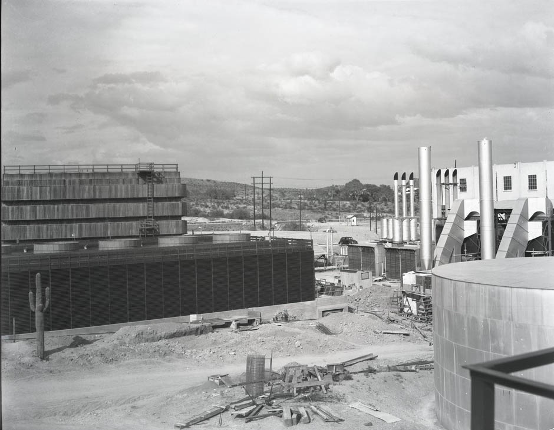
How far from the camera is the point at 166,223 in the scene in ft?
197

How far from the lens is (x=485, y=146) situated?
36.9 metres

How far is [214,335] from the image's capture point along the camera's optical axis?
3178 centimetres

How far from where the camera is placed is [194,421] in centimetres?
1995

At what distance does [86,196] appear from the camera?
56.9m

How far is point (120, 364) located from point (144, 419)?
6.89 meters

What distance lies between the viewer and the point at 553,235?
39.9 meters

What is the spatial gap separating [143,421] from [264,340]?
10.8 metres

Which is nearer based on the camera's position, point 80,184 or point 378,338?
point 378,338

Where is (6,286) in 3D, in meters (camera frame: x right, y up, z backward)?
(-15.52, -4.11, -29.55)

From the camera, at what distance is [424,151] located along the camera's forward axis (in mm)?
43781

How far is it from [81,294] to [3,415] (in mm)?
12097

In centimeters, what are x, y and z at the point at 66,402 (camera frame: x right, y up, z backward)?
(-907, -806, -2216)

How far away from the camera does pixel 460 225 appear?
4338 centimetres

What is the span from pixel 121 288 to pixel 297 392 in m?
15.7

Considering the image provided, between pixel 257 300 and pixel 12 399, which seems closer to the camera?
pixel 12 399

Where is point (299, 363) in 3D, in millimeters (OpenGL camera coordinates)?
(1190, -7802, -26969)

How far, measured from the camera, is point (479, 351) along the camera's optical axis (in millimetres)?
16406

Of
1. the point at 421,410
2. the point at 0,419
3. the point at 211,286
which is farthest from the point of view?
the point at 211,286

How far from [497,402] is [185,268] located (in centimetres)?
2400

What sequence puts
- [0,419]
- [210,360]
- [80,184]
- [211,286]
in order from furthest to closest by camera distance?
[80,184] > [211,286] > [210,360] > [0,419]

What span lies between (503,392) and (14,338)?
83.4 ft

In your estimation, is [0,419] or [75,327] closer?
[0,419]
